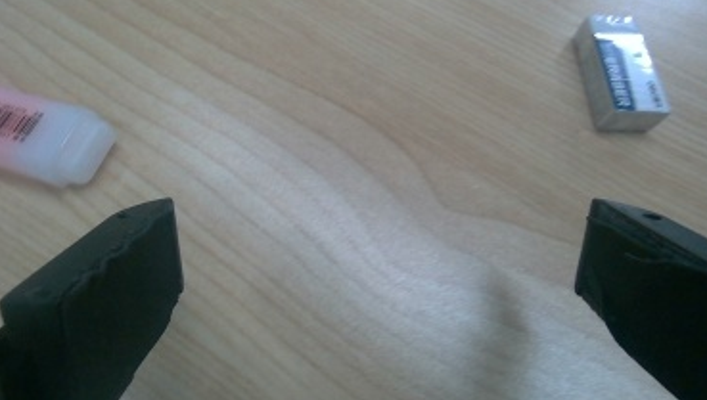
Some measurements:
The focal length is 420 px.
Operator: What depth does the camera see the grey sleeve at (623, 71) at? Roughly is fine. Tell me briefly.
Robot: The depth is 14 centimeters.
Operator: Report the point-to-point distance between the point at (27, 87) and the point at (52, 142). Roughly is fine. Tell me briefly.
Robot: My estimate is 5 centimeters.
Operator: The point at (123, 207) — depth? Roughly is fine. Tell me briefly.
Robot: The camera is 13 centimeters from the point at (123, 207).
